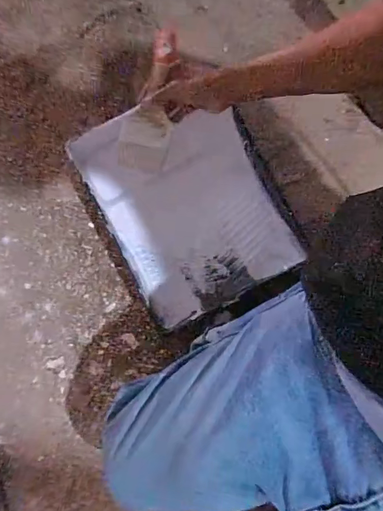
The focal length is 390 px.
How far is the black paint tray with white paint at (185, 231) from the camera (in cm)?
66.4
